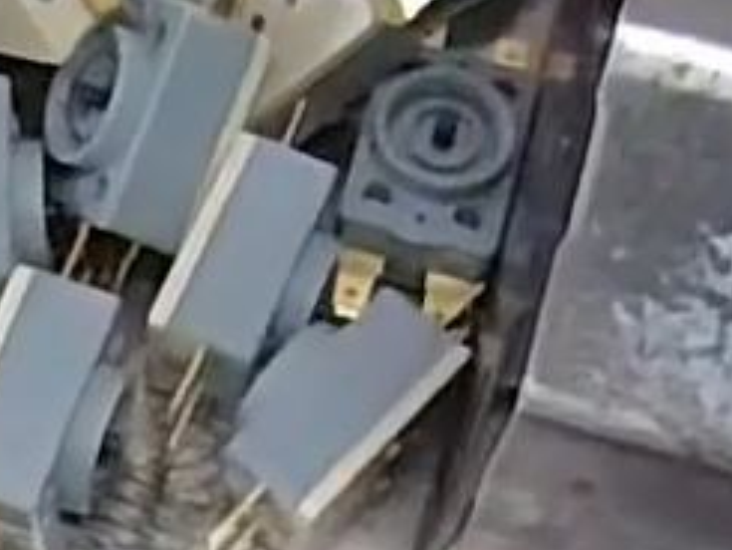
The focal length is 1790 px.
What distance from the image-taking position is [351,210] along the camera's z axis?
287mm

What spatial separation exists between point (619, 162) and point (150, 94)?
8.2 cm

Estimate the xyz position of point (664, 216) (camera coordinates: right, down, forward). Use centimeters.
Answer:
(3.5, -0.7, 21.9)

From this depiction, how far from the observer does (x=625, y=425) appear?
0.21m

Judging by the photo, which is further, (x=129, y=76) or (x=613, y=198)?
(x=129, y=76)

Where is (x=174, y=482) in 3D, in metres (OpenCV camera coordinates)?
(-0.030, 0.032, 0.277)

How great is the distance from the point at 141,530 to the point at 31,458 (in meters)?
0.03

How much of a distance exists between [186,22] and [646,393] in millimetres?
99

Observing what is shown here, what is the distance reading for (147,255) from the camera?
0.28 metres

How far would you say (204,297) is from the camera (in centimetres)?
26.9

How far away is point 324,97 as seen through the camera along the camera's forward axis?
30.1cm

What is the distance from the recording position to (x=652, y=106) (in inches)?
8.87

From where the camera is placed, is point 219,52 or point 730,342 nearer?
point 730,342

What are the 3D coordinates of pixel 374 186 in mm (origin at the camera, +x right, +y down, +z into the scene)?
(1, -14, 290)

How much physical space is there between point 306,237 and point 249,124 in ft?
0.07

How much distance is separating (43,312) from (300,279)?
4.0 centimetres

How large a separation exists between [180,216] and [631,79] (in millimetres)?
80

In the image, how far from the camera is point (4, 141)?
0.909 feet

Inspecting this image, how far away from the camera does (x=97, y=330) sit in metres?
0.26

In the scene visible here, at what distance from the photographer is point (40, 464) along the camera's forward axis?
0.833 feet
